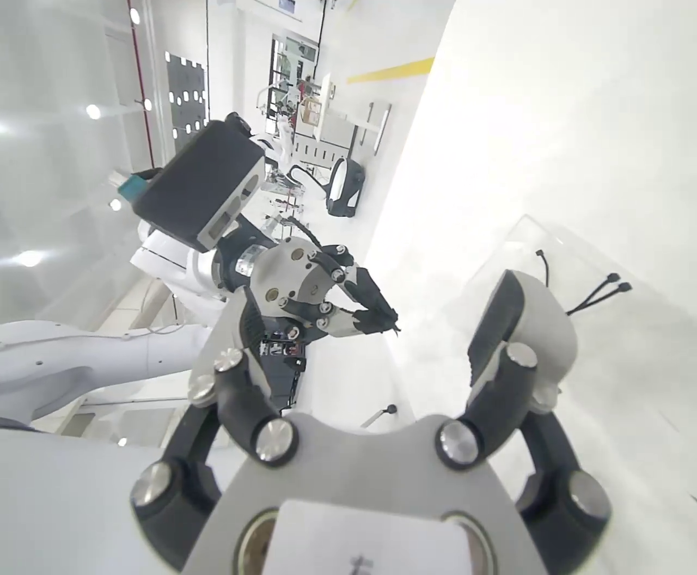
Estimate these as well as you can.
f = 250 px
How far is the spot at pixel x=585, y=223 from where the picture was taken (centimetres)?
19.2 centimetres or so.

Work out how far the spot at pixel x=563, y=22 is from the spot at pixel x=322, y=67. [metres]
My estimate is 6.504 metres.

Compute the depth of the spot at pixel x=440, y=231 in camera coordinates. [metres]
Looks like 0.353 metres.

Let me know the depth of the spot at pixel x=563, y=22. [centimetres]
I'd say 23.4 centimetres.

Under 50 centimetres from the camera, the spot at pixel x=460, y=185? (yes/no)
yes

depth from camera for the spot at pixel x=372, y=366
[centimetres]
I'd say 48.8 centimetres.

